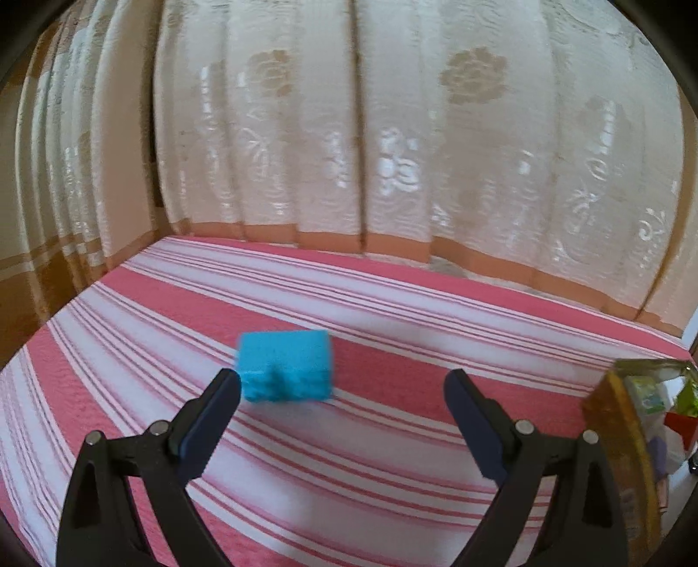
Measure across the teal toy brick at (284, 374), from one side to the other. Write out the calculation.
Actual span ≈ 4.8 cm
Edge pixels: (283, 331), (285, 400)
Apparent span = √((285 - 283)² + (400 - 331)²) = 69 px
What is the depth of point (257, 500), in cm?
11.4
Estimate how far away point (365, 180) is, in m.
0.296
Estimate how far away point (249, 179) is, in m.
0.342
